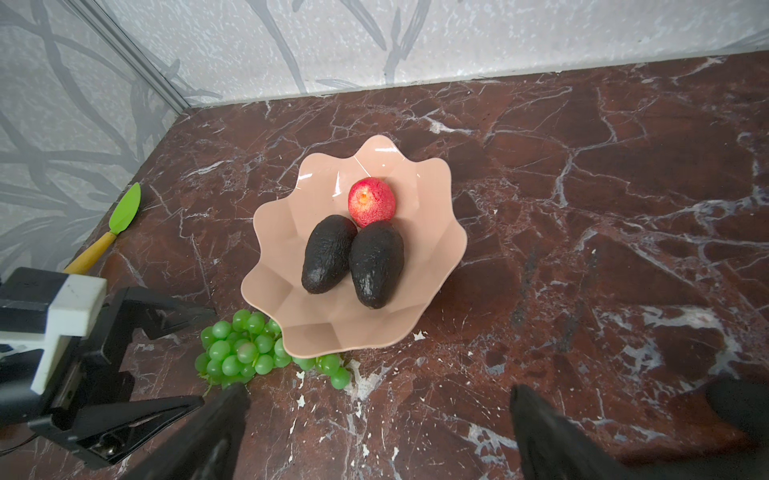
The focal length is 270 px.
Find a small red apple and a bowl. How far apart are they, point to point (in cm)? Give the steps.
Small red apple: pixel (372, 199), depth: about 30.8 cm
Bowl: pixel (327, 322), depth: about 29.5 cm
Difference across the image: about 13.7 cm
Depth difference = 30.8 - 29.5 = 1.3 cm
Distance = sqrt(difference across the image^2 + depth difference^2) = sqrt(13.7^2 + 1.3^2) = 13.8 cm
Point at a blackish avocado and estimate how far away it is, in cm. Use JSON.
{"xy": [329, 244], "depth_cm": 30.0}
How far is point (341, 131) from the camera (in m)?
0.48
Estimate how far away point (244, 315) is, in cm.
30.2
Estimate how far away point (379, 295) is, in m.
0.27
